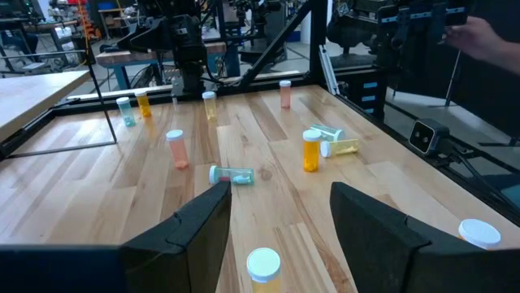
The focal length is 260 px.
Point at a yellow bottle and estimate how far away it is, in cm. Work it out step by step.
Pixel: (311, 134)
Edges: (312, 129), (312, 171)
Size in the image = 171 − 129 = 42 px
Real size ≈ 6.5 cm
Depth = focal length × real size / size in the image = 260 × 6.5 / 42 = 40.2 cm
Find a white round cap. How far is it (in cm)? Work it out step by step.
Pixel: (264, 263)
Edges: (247, 265), (279, 265)
Size in the image = 279 − 247 = 32 px
Real size ≈ 2.5 cm
Depth = focal length × real size / size in the image = 260 × 2.5 / 32 = 20.3 cm
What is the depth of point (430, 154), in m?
0.40
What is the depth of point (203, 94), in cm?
57.8
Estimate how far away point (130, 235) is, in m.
0.32
